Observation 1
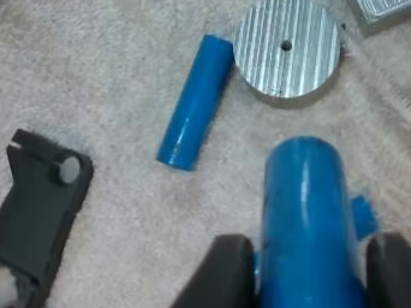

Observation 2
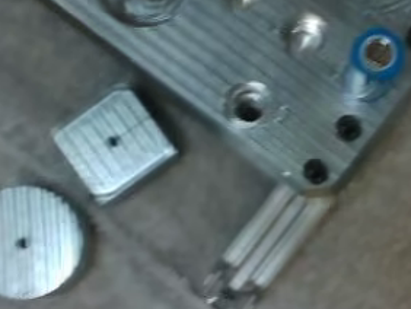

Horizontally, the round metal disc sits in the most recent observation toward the left.
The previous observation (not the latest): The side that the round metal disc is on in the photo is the right.
